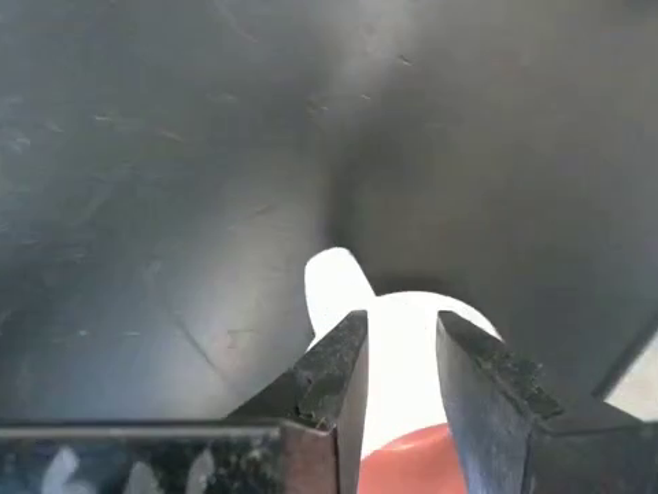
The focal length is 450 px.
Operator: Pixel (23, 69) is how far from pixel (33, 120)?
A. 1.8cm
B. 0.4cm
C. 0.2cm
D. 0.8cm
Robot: A
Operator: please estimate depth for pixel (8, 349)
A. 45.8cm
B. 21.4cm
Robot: B
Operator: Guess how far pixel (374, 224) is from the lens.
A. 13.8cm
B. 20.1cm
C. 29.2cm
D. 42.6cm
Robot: B
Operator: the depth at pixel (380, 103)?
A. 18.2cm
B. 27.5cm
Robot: A
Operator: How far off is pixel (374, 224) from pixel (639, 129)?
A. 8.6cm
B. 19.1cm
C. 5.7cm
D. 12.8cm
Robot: D
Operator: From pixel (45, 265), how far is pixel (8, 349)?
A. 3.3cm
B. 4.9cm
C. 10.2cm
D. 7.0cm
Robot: B
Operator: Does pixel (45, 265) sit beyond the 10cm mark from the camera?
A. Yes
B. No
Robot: A
